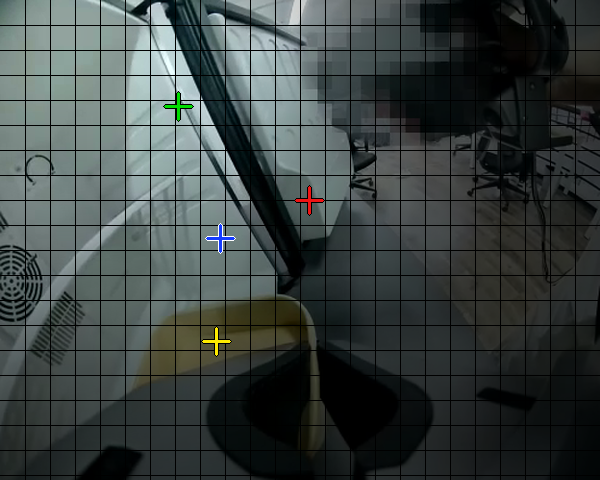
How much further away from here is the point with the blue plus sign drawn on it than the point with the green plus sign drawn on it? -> Around 104 millimetres, I think.
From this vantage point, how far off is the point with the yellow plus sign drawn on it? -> Approximately 147 millimetres.
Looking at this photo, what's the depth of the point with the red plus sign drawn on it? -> The depth is 283 millimetres.
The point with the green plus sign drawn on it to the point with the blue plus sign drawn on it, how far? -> Best guess: 187 millimetres.
